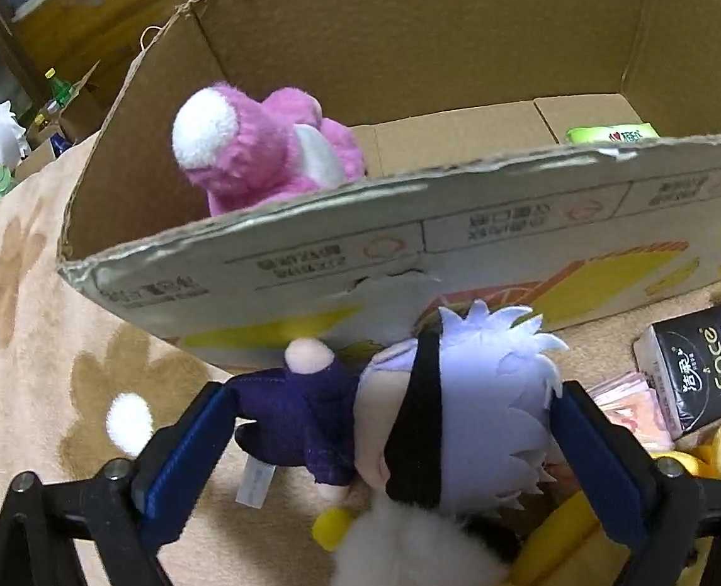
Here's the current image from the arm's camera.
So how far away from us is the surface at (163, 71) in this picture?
113 mm from the camera.
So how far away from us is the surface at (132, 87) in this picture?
97 mm from the camera.
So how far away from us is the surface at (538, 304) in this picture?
107 mm from the camera.
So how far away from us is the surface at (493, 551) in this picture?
90 mm from the camera.
